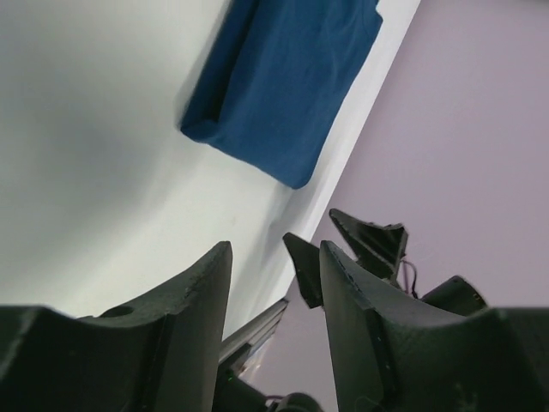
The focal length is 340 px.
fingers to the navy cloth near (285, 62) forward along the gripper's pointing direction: 0.10m
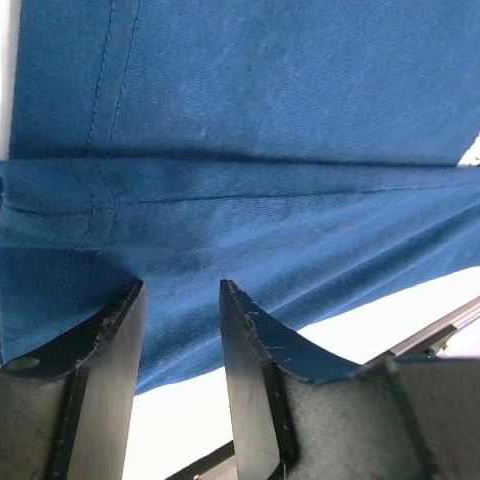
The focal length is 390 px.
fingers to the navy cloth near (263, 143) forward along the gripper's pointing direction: 0.04m
